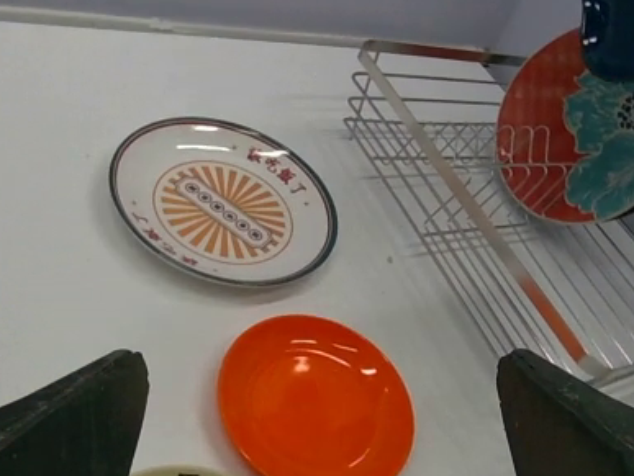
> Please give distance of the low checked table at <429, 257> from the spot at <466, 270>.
I can't find the low checked table in this picture.
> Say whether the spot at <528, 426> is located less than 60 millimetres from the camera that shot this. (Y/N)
N
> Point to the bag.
This photo doesn't show any bag.
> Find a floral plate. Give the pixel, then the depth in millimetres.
<592, 131>, 697 millimetres
